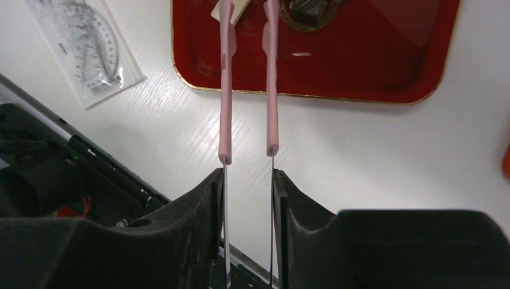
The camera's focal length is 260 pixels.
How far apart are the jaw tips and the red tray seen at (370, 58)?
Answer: 170 millimeters
